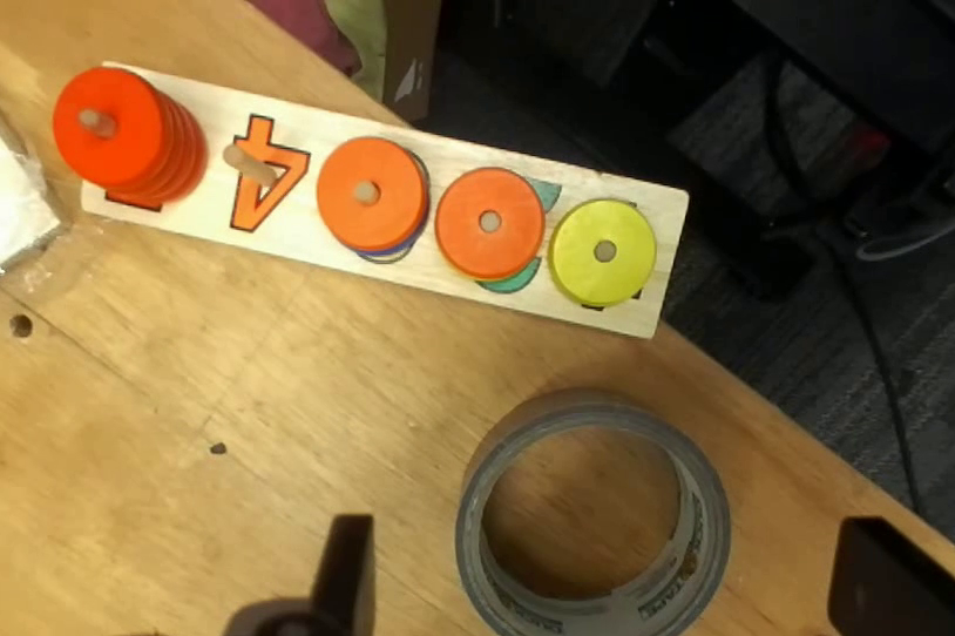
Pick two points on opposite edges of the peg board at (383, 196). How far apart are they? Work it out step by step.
True span ≈ 5.4 cm
Edges: (366, 275), (399, 126)
Span in pixels = √((399 - 366)² + (275 - 126)²) = 153 px
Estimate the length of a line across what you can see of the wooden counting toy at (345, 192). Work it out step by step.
True span ≈ 20.9 cm
Edges: (54, 126), (670, 266)
Span in pixels = √((670 - 54)² + (266 - 126)²) = 632 px
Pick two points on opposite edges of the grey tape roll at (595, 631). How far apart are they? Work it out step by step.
True span ≈ 9.2 cm
Edges: (469, 465), (708, 600)
Span in pixels = √((708 - 469)² + (600 - 465)²) = 274 px
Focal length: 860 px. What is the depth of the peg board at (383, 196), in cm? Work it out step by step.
Depth = focal length · true span / span in pixels = 860 · 5.4 / 153 = 30.4 cm
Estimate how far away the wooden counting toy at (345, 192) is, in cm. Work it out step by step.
Depth = focal length · true span / span in pixels = 860 · 20.9 / 632 = 28.4 cm
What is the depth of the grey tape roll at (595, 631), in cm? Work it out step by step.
Depth = focal length · true span / span in pixels = 860 · 9.2 / 274 = 28.9 cm
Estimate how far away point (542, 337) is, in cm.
32.5
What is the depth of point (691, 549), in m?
0.30
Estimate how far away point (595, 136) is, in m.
1.13
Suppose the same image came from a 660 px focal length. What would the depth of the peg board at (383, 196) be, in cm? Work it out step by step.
Depth = focal length · true span / span in pixels = 660 · 5.4 / 153 = 23.3 cm
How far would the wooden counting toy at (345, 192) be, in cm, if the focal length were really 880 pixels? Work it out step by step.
Depth = focal length · true span / span in pixels = 880 · 20.9 / 632 = 29.1 cm
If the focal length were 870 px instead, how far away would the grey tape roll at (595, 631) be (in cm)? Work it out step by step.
Depth = focal length · true span / span in pixels = 870 · 9.2 / 274 = 29.2 cm
